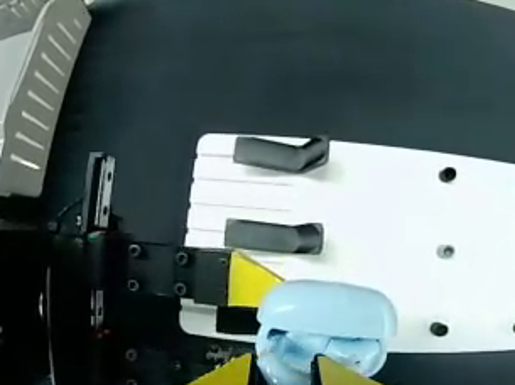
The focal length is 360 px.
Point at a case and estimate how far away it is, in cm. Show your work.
Pixel: (326, 314)
Opposite edges: (255, 342), (389, 342)
Size in the image = 389 - 255 = 134 px
True size ≈ 4.2 cm
Distance from the camera = focal length × true size / size in the image = 360 × 4.2 / 134 = 11.3 cm
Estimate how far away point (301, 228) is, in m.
0.24
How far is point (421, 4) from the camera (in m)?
0.29
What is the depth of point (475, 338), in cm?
24.9
